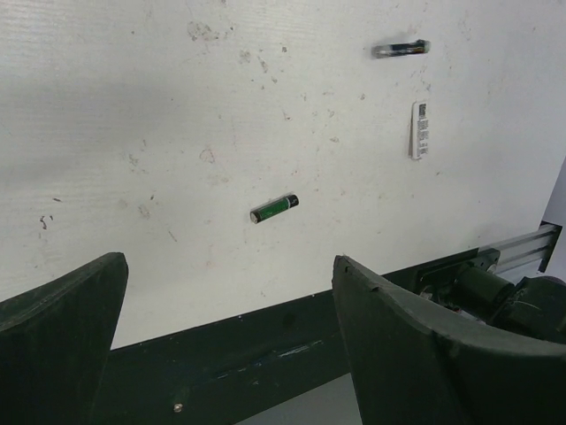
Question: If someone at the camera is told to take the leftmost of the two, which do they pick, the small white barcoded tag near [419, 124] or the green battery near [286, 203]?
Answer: The green battery.

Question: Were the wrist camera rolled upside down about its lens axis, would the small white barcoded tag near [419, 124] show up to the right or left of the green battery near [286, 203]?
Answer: Left.

